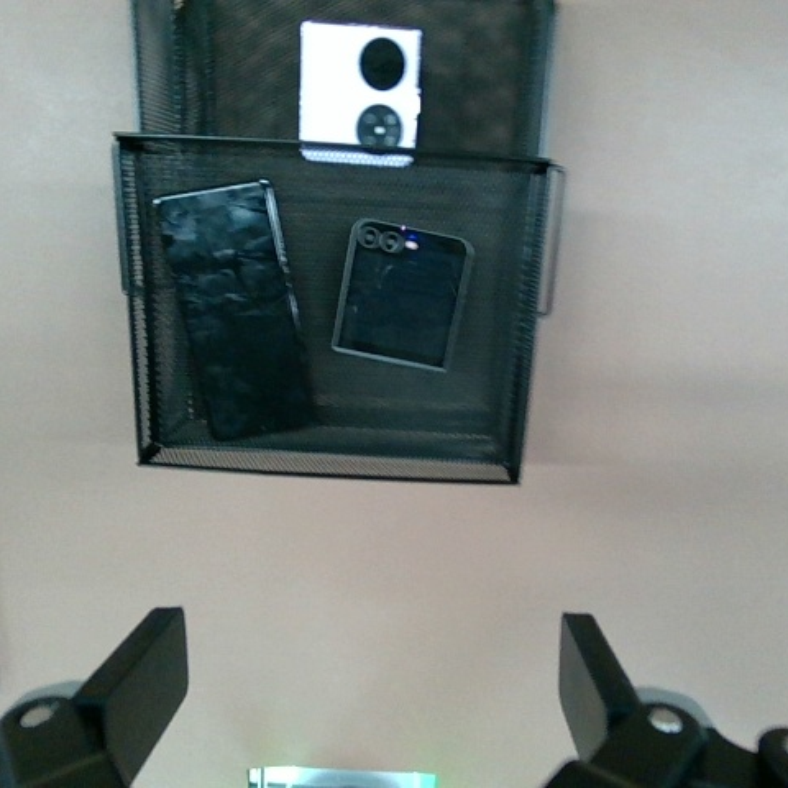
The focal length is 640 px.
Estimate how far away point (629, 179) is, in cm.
50.8
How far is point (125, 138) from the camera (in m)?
0.353
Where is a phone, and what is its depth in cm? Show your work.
Position in the image: (222, 233)
Opposite edges: (211, 189), (263, 434)
Span in pixels = sqrt((263 - 211)^2 + (434 - 189)^2) = 250 px
True span ≈ 15.6 cm
Depth = focal length * true span / span in pixels = 640 * 15.6 / 250 = 39.9 cm
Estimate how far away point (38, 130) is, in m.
0.492
